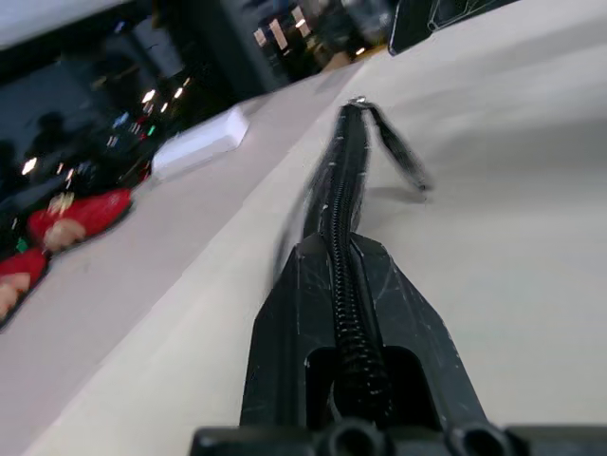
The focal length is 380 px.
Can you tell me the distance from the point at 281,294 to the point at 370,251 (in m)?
0.02

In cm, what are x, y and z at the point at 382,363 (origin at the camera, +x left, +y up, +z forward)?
(-1.3, -2.2, 6.0)

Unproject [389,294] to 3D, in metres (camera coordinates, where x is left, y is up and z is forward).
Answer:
(-0.016, -0.012, 0.068)

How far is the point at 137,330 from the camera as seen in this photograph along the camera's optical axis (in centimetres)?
30.5

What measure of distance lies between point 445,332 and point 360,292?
1.6cm

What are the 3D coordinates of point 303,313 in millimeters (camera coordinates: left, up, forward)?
(0, -15, 65)

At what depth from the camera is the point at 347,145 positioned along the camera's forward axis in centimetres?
13.6

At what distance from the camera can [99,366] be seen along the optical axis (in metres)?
0.29

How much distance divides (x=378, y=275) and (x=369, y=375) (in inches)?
0.78

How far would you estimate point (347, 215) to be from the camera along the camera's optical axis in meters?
0.10

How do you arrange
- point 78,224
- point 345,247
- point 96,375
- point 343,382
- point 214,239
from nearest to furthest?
point 343,382
point 345,247
point 96,375
point 214,239
point 78,224

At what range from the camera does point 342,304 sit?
0.220 ft

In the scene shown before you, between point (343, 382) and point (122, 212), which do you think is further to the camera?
point (122, 212)

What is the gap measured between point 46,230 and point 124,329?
0.38 metres

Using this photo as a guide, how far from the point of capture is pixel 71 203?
1.971 ft

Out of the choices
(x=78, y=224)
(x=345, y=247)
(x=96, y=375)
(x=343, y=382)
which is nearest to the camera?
(x=343, y=382)

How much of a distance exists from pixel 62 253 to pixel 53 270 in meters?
0.06

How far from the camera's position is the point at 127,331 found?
0.31 m

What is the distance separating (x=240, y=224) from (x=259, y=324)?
1.011 ft

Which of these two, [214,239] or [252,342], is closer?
[252,342]

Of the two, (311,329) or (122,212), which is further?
(122,212)

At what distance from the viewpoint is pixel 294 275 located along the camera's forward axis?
0.240 ft

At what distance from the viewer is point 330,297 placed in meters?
0.07
